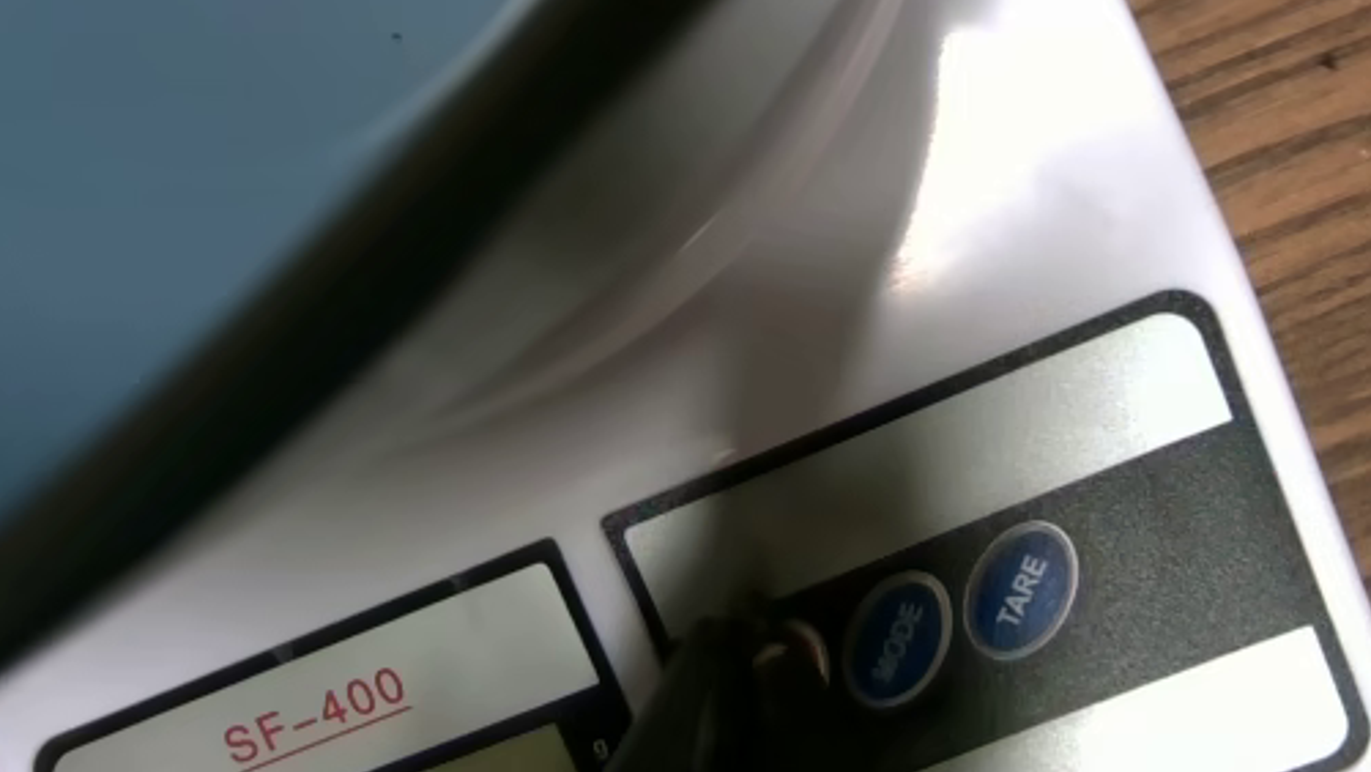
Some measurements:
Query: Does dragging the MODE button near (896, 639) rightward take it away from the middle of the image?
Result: yes
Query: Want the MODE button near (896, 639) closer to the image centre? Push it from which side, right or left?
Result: right
